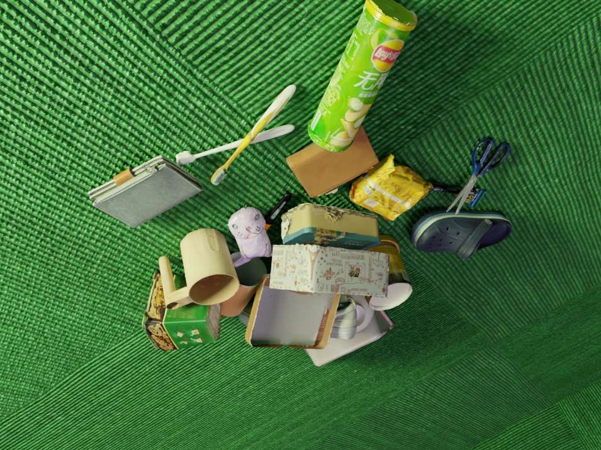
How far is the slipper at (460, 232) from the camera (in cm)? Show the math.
Opposite edges: (410, 234), (509, 234)
Real span across the view: about 20.4 cm
Span in the image = 509 - 410 = 99 px
Focal length: about 580 px
Distance = focal length * real span / span in the image = 580 * 20.4 / 99 = 119.5 cm
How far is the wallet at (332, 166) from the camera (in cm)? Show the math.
Opposite edges: (297, 179), (370, 143)
Real span across the view: about 13.2 cm
Span in the image = sqrt((370 - 297)^2 + (179 - 143)^2) = 81 px
Distance = focal length * real span / span in the image = 580 * 13.2 / 81 = 94.5 cm
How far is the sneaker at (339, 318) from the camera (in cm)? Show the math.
Opposite edges: (237, 317), (358, 317)
Real span across the view: about 24.0 cm
Span in the image = 358 - 237 = 121 px
Distance = focal length * real span / span in the image = 580 * 24.0 / 121 = 115.0 cm
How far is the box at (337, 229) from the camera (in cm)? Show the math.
Opposite edges: (281, 222), (378, 230)
Real span across the view: about 17.3 cm
Span in the image = sqrt((378 - 281)^2 + (230 - 222)^2) = 97 px
Distance = focal length * real span / span in the image = 580 * 17.3 / 97 = 103.4 cm
